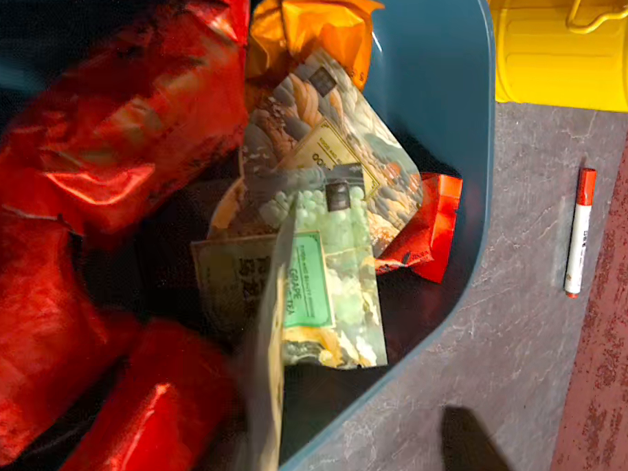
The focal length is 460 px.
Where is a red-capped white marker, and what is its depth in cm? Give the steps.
Pixel: (589, 174)
Edges: (571, 297), (588, 168)
Apparent span = √((588 − 571)² + (297 − 168)²) = 130 px
Real span ≈ 14.3 cm
Depth = focal length × real span / apparent span = 460 × 14.3 / 130 = 50.6 cm
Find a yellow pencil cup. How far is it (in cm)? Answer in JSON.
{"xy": [589, 23], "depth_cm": 26.3}
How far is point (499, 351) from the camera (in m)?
0.453
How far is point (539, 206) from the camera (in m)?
0.459
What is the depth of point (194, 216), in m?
0.171
